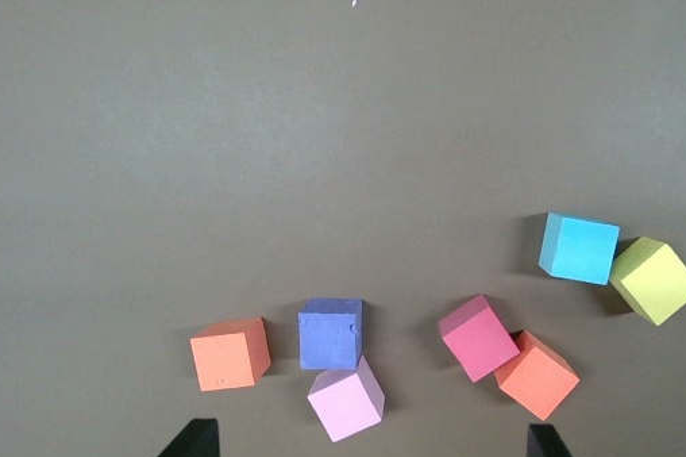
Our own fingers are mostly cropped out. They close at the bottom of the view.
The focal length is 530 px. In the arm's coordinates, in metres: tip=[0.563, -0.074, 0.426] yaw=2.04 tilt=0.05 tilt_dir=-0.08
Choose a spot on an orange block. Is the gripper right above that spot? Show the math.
Orange block: at (539, 376)
Going straight down, the gripper lands at: (407, 259)
Gap right in the image: about 0.138 m
Gap up in the image: about -0.118 m
Image right, in the arm's axes = (cos(yaw), sin(yaw)) = (cos(2.04), sin(2.04)) = (-0.452, 0.892)
Image up, in the arm's axes = (-sin(yaw), cos(yaw)) = (-0.892, -0.452)
Move = gap right * image right + gap up * image up = 0.138 * (-0.452, 0.892) + (-0.118) * (-0.892, -0.452) = (0.043, 0.176) m
Target = tip + move = (0.563, -0.074) + (0.043, 0.176) = (0.606, 0.102) m
Distance to move = sqrt(0.043^2 + 0.176^2) = 0.181 m
Lined up (within 0.02 m)? 0.181 >= 0.02, so no
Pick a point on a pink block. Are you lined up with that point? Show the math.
Pink block: at (476, 335)
Going straight down, the gripper lands at: (407, 259)
Gap right in the image: about 0.072 m
Gap up in the image: about -0.073 m
Image right, in the arm's axes = (cos(yaw), sin(yaw)) = (cos(2.04), sin(2.04)) = (-0.452, 0.892)
Image up, in the arm's axes = (-sin(yaw), cos(yaw)) = (-0.892, -0.452)
Move = gap right * image right + gap up * image up = 0.072 * (-0.452, 0.892) + (-0.073) * (-0.892, -0.452) = (0.033, 0.097) m
Target = tip + move = (0.563, -0.074) + (0.033, 0.097) = (0.596, 0.023) m
Distance to move = sqrt(0.033^2 + 0.097^2) = 0.102 m
Lined up (within 0.02 m)? 0.102 >= 0.02, so no
